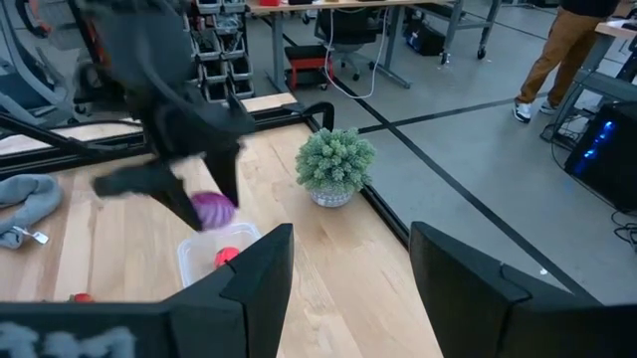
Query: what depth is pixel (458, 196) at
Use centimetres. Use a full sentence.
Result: Relative to the camera, pixel (458, 196) sits at a depth of 193 cm.
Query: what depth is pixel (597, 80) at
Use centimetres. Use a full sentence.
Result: Relative to the camera, pixel (597, 80) sits at a depth of 213 cm.
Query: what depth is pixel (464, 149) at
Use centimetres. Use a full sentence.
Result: Relative to the camera, pixel (464, 149) sits at a depth of 232 cm.
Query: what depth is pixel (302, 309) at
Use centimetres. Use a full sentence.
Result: Relative to the camera, pixel (302, 309) sits at a depth of 47 cm.
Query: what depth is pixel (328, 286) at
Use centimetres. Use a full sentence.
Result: Relative to the camera, pixel (328, 286) sits at a depth of 50 cm.
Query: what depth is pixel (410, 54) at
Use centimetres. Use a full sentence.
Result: Relative to the camera, pixel (410, 54) sits at a depth of 382 cm.
